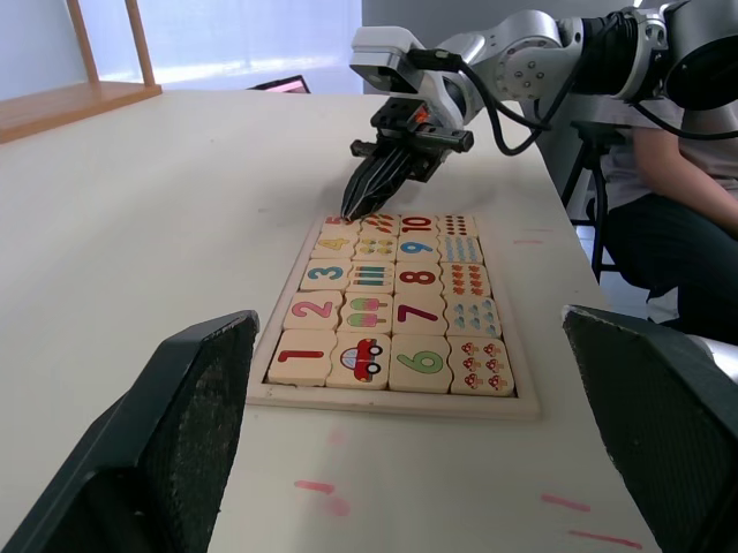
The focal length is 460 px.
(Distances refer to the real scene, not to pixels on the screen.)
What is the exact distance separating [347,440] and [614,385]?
121mm

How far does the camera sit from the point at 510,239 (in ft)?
1.079

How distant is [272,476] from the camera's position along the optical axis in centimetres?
16.8

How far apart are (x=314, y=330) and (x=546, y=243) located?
0.184 metres

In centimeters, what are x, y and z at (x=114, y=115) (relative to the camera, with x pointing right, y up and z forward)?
(-36.5, 23.0, 64.9)

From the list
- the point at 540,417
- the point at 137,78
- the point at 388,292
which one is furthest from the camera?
the point at 137,78

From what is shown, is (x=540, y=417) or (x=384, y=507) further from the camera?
(x=540, y=417)

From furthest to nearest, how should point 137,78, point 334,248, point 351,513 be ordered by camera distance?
point 137,78, point 334,248, point 351,513

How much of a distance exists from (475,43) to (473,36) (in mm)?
11

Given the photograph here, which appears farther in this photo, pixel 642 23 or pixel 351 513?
pixel 642 23

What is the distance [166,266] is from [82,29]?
2.253 feet

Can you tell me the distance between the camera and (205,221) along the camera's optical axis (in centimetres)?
35.2

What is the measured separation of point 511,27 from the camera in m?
0.360

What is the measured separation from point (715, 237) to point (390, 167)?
0.827 metres

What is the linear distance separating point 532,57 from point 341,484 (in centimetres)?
33.9

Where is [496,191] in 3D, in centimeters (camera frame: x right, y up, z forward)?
(11.2, 7.4, 40.0)

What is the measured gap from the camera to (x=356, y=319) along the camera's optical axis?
0.791 feet

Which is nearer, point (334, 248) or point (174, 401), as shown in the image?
point (174, 401)

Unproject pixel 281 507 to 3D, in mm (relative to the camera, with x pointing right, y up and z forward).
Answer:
(-30, -81, 158)

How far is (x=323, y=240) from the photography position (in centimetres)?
32.0

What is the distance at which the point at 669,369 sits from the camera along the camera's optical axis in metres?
0.068

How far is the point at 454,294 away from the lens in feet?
0.859

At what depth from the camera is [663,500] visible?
0.228ft
